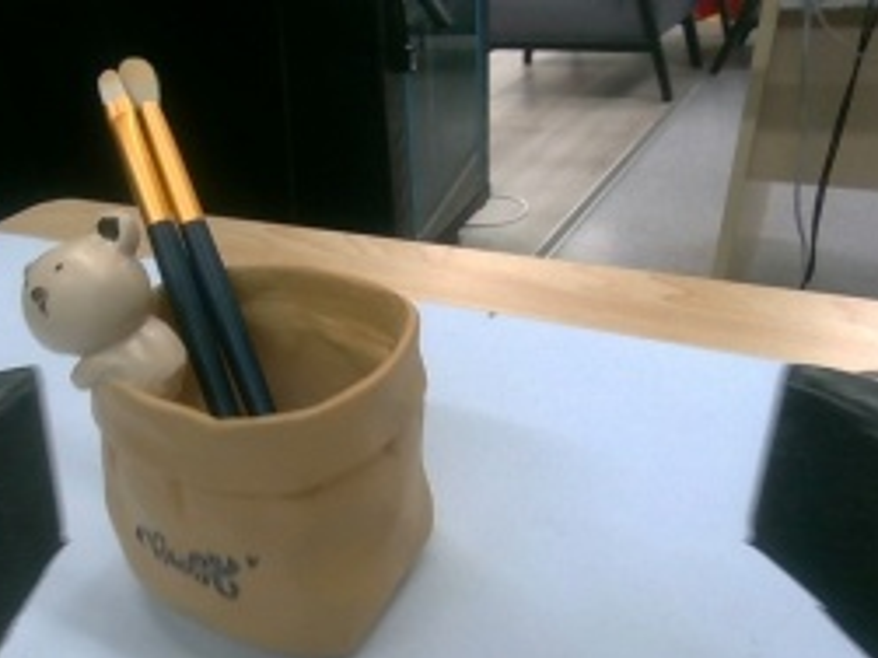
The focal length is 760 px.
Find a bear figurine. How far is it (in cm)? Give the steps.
Pixel: (89, 285)
Edge pixels: (42, 342), (153, 301)
Size in pixels = √((153 - 42)² + (342 - 301)²) = 118 px
Real size ≈ 2.4 cm
Distance from the camera = focal length × real size / size in pixels = 760 × 2.4 / 118 = 15.5 cm
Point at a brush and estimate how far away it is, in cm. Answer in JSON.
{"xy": [138, 78], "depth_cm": 19.7}
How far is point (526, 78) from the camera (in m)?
3.44
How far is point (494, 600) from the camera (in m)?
0.20
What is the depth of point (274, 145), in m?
1.32
